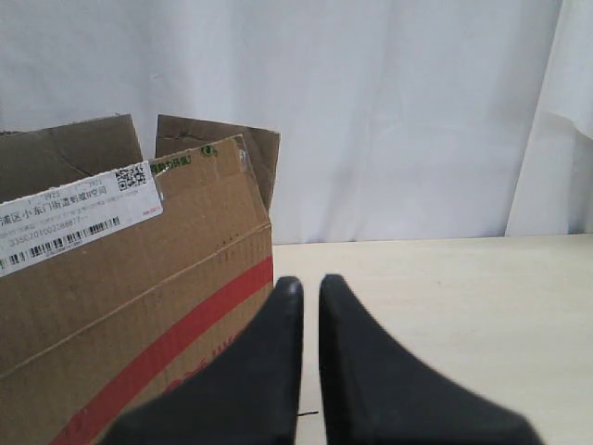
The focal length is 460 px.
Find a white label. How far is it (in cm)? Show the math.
Location: (74, 217)
Endpoints: (61, 185), (83, 244)
Size in the image = sqrt((83 - 61)^2 + (244 - 185)^2) = 63 px
Real size ≈ 3.0 cm
Depth = focal length * real size / size in the image = 460 * 3.0 / 63 = 21.9 cm
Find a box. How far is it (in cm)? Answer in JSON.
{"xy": [140, 306], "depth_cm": 25.1}
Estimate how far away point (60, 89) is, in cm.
61.3
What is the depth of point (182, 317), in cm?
28.2
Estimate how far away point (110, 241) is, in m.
0.233
